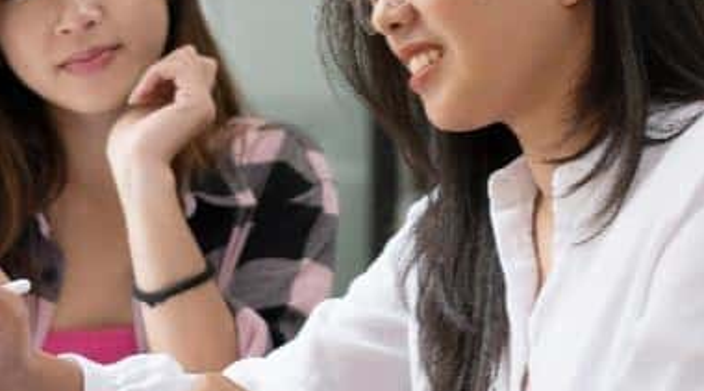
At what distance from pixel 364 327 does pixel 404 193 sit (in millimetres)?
4516

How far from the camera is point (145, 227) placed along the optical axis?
250cm

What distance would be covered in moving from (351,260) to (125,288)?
411 cm

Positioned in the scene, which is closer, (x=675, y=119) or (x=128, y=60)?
(x=675, y=119)

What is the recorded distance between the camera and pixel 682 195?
5.29 feet

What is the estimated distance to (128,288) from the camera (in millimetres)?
2640

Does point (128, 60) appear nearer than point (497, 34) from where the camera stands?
No

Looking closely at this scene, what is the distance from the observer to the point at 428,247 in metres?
2.00

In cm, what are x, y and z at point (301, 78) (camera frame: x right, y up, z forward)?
(-16, 37, 683)

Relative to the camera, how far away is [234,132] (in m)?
2.70

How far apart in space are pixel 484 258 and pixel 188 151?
0.76m

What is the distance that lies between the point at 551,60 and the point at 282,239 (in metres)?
0.90

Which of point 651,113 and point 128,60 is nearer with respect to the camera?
point 651,113

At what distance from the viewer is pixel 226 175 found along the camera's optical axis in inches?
105

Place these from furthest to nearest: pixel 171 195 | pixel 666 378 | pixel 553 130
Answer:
pixel 171 195
pixel 553 130
pixel 666 378

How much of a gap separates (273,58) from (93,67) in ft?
13.9

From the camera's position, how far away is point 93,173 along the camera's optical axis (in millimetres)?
2729

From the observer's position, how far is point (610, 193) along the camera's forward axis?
1727 mm

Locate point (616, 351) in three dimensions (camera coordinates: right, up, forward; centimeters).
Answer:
(20, -12, 166)

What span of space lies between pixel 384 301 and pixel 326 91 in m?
4.71

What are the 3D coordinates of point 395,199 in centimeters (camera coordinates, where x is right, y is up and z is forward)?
(13, -1, 669)

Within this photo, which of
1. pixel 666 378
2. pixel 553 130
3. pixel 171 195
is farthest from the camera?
pixel 171 195

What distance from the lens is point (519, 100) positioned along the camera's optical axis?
71.2 inches
